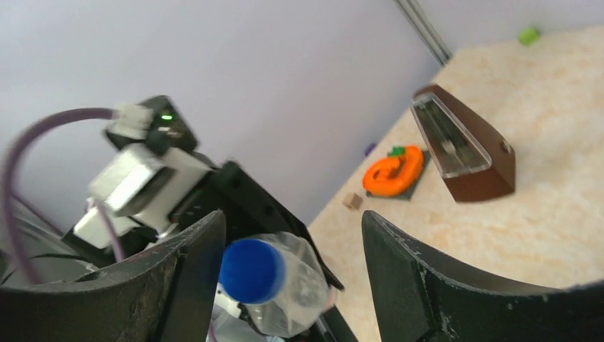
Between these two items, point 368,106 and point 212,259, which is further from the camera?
point 368,106

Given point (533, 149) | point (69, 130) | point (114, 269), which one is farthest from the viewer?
point (69, 130)

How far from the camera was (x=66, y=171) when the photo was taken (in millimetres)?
686

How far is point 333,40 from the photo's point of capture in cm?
80.2

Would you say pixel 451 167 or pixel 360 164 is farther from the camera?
pixel 360 164

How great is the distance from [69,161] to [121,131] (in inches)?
25.33

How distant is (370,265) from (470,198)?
44.7 cm

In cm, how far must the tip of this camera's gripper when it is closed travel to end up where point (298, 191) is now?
72.1

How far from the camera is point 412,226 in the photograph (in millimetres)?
573

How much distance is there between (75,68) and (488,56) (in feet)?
3.06

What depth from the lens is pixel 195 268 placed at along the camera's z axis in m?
0.10

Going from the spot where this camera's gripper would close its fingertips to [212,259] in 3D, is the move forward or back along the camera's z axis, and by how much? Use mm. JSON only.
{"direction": "back", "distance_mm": 27}

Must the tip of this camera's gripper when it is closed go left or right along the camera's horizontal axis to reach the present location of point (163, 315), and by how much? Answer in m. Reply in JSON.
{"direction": "left", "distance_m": 0.032}

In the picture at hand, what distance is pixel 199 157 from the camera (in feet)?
1.02

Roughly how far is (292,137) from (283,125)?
0.132 feet

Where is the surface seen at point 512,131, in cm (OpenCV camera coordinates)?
(37.3, -7.4, 54.0)

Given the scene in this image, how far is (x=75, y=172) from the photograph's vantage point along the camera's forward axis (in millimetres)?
692

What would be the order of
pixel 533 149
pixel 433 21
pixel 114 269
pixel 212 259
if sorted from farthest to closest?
pixel 433 21
pixel 533 149
pixel 212 259
pixel 114 269

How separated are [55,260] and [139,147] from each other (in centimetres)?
72.6

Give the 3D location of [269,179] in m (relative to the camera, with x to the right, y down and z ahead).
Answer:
(-0.088, 0.018, 0.837)

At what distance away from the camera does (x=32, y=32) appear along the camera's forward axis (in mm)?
613

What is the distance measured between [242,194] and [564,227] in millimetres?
413

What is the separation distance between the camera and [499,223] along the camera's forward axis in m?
0.45

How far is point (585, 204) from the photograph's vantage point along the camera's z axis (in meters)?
0.39

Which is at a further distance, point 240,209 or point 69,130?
point 69,130

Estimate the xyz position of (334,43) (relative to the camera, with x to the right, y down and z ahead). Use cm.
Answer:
(8.4, -33.9, 80.6)

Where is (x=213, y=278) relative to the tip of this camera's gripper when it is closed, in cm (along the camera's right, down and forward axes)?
(-3.2, 2.2, -2.5)
